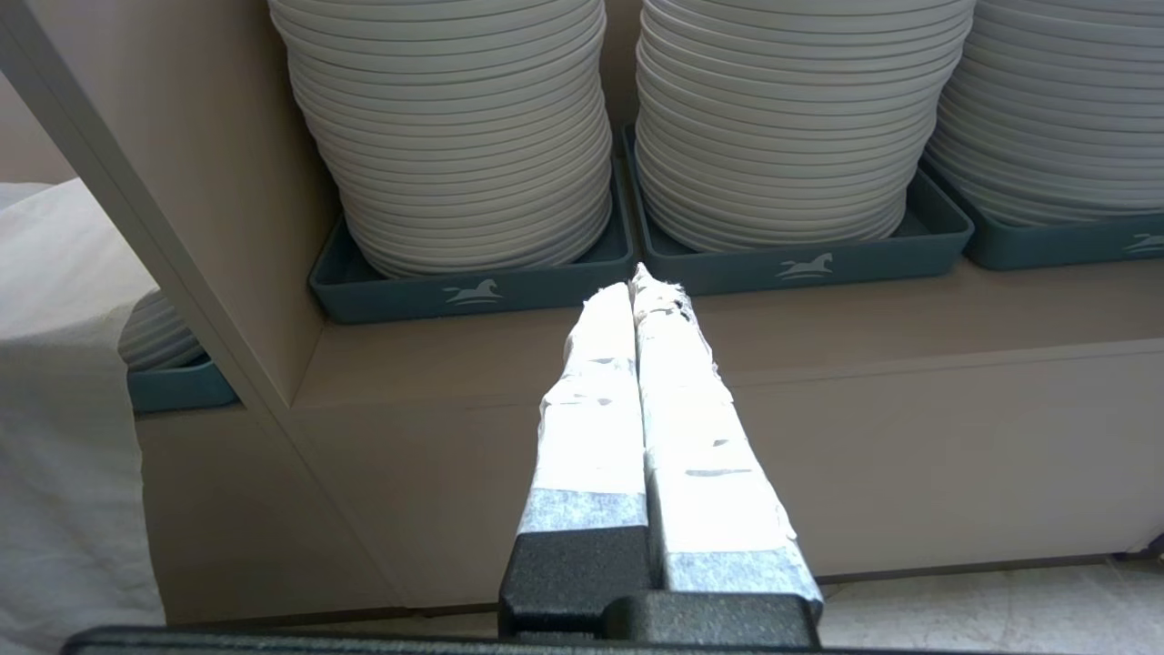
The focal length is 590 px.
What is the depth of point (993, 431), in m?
0.44
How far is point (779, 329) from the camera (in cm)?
41.8
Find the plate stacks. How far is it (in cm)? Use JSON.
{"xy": [472, 137], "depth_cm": 37.7}
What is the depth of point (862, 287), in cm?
44.2
